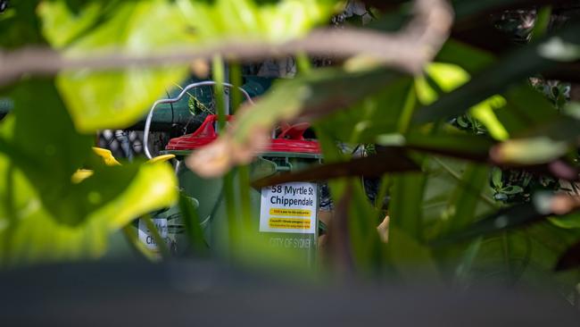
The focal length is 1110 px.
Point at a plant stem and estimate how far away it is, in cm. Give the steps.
Pixel: (219, 92)
Endpoints: (217, 55), (222, 132)
Apparent size = √((222 − 217)² + (132 − 55)²) = 77 px
Real size ≈ 15.0 cm
Depth = focal length × real size / apparent size = 1110 × 15.0 / 77 = 216.2 cm
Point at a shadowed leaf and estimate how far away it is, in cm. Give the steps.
Pixel: (350, 169)
Endpoints: (252, 183), (410, 160)
Apparent size = √((410 − 252)² + (183 − 160)²) = 160 px
Real size ≈ 28.9 cm
Depth = focal length × real size / apparent size = 1110 × 28.9 / 160 = 200.5 cm
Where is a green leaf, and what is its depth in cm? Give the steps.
Pixel: (310, 97)
Endpoints: (236, 122), (398, 74)
Apparent size = √((398 − 236)² + (122 − 74)²) = 169 px
Real size ≈ 26.4 cm
Depth = focal length × real size / apparent size = 1110 × 26.4 / 169 = 173.4 cm
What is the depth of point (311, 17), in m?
1.896
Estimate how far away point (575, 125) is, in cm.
174.1
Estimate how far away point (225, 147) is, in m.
1.691
